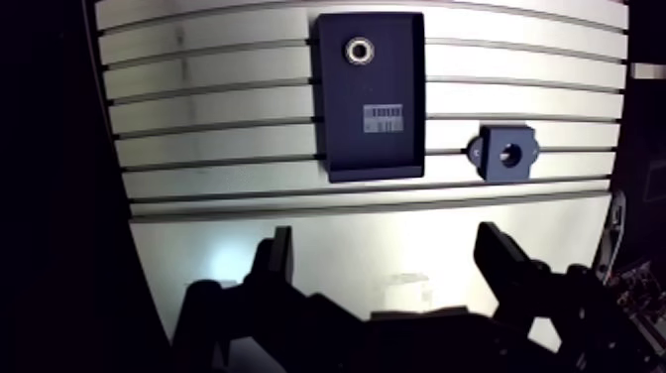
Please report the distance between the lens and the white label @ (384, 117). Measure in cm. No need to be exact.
I'd estimate 47 centimeters.
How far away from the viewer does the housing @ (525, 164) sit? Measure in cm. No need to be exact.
Its depth is about 48 centimeters.
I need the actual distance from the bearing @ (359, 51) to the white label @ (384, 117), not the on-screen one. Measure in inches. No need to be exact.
They're about 4 inches apart.
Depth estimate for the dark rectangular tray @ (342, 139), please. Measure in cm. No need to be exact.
Somewhere near 48 centimeters.
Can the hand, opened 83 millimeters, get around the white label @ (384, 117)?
yep
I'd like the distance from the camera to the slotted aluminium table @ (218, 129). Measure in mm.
Its depth is about 483 millimeters.
